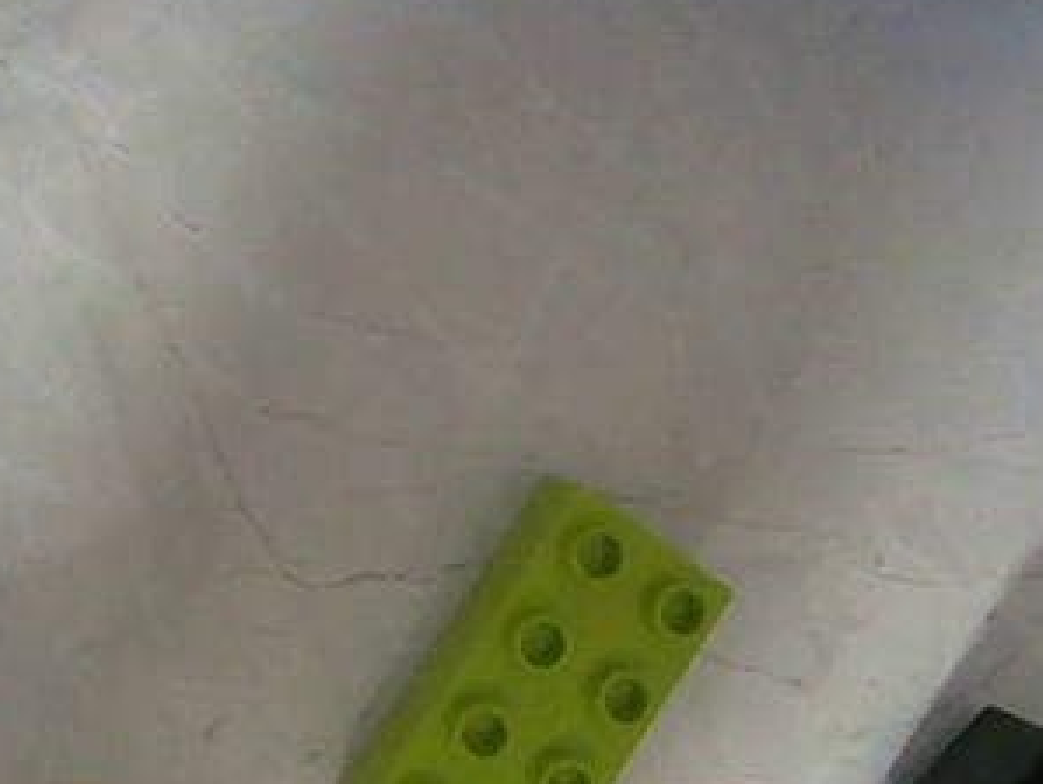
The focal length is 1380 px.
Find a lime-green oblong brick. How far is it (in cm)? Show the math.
Position in the image: (540, 694)
Endpoints: (437, 637), (628, 760)
Apparent size = √((628 - 437)² + (760 - 637)²) = 227 px
True size ≈ 3.5 cm
Depth = focal length · true size / apparent size = 1380 · 3.5 / 227 = 21.3 cm
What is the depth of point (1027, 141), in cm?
24.6
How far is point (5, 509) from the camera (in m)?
0.216
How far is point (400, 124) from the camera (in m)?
0.227
